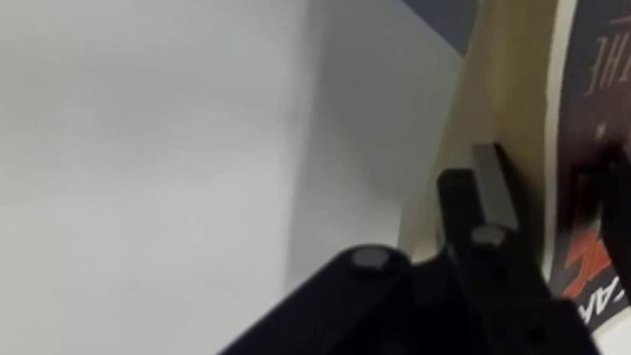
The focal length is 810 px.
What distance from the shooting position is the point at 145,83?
0.528 ft

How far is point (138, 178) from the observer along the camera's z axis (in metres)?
0.177

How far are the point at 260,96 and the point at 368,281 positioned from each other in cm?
6.2

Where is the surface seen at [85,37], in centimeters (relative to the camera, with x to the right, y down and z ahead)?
(-4.2, -2.6, 15.1)

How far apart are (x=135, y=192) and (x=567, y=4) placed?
101mm

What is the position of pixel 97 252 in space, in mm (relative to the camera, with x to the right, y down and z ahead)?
(-48, 16, 188)

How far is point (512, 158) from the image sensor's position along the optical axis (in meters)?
0.148

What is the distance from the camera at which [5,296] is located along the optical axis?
19.1cm

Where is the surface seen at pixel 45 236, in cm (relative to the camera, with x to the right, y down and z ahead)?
(-5.7, 1.2, 18.2)

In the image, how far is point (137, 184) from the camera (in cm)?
17.8

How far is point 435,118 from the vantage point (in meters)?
0.183

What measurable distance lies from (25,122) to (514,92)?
9.3 cm

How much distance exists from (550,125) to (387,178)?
0.201 feet

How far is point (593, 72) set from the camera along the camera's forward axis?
0.442 ft

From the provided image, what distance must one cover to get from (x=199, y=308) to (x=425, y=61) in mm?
85

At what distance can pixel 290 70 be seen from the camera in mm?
166

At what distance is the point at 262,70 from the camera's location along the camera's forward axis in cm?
16.4

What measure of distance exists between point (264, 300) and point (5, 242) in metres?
0.064
